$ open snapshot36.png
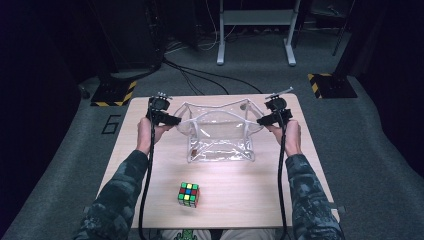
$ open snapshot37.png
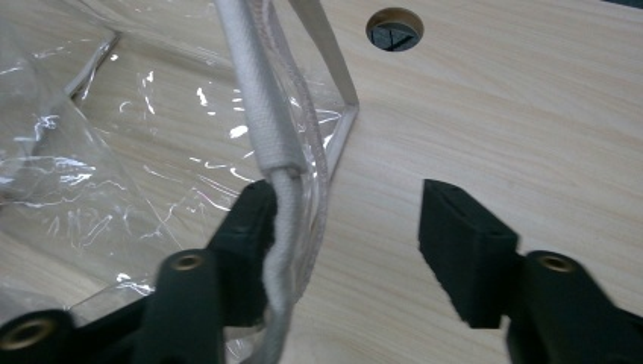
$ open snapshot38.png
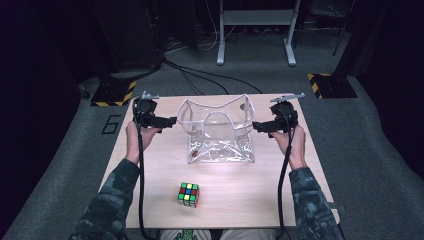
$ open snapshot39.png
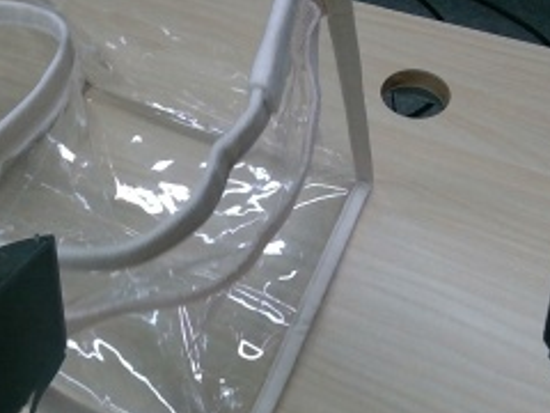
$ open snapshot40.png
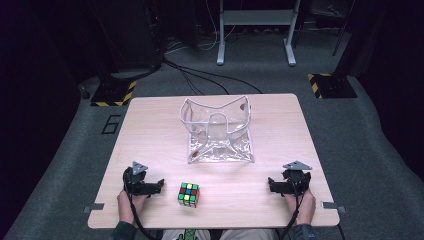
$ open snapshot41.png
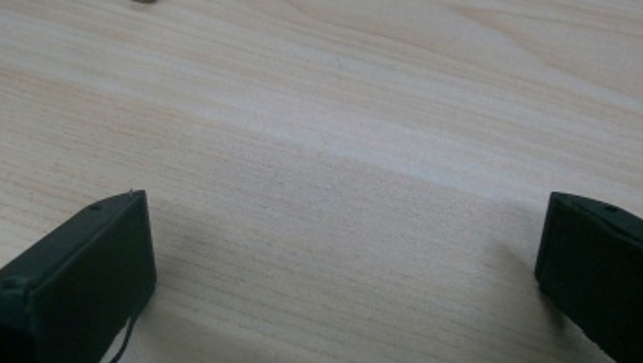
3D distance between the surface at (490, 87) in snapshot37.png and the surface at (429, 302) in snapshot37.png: 17.3cm
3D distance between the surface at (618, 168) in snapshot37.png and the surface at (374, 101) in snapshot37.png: 18.0cm
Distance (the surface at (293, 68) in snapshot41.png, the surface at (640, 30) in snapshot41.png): 11.9cm
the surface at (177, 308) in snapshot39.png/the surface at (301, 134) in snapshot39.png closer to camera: the surface at (177, 308) in snapshot39.png
